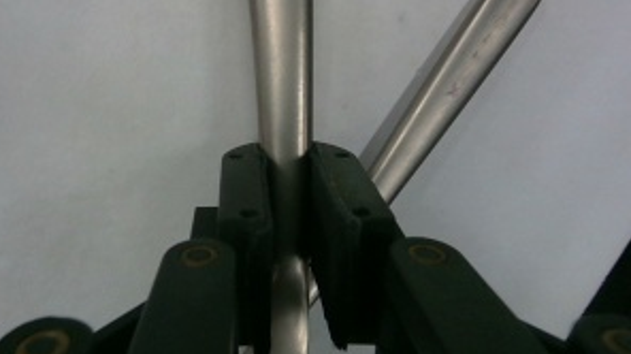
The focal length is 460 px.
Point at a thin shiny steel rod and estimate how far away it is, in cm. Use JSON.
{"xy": [493, 18], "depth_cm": 11.6}
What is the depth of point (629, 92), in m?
0.12
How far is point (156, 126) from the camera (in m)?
0.11
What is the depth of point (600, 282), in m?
0.13
